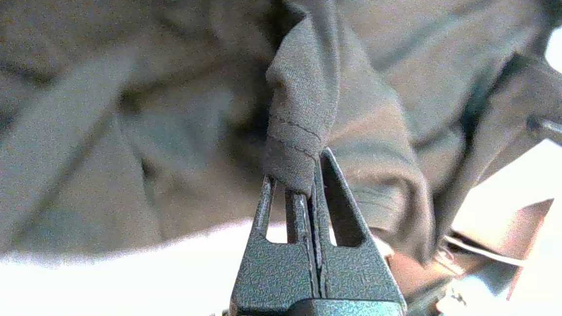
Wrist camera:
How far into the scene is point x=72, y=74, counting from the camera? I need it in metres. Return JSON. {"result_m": 0.123}
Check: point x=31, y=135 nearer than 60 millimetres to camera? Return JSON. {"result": false}
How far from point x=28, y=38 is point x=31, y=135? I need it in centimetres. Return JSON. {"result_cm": 3.6}
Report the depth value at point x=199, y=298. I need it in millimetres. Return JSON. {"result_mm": 206}
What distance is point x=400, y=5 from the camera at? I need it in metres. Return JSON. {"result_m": 0.217}
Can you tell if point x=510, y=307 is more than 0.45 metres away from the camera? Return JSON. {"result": true}
